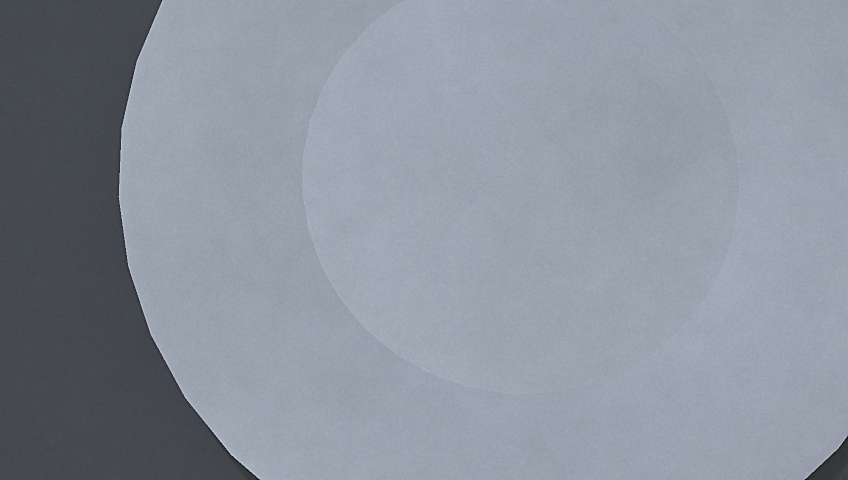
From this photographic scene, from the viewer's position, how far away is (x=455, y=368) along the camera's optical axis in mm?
257

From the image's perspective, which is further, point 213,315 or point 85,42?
point 85,42

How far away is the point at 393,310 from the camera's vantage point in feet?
0.853

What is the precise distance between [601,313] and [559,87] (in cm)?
6.1

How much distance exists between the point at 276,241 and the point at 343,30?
0.060 meters

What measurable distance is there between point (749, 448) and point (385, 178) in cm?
11.2

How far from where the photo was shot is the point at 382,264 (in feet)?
0.860

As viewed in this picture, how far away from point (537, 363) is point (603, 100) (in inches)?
2.83

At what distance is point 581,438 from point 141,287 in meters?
0.113

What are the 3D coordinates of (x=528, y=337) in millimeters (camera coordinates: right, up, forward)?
(27, -25, 259)

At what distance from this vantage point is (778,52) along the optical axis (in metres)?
0.265

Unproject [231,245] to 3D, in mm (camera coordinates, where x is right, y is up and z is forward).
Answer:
(-48, -1, 255)

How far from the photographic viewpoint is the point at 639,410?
251 mm

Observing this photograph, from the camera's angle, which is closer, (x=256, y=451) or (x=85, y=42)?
(x=256, y=451)

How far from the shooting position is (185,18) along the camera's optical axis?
10.18 inches

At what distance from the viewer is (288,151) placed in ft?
0.873

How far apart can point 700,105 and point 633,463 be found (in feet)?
0.314

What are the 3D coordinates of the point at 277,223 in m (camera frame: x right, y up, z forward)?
(-0.038, 0.004, 0.261)

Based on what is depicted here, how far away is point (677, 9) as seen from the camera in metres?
0.272

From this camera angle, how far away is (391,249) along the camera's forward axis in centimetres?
26.3
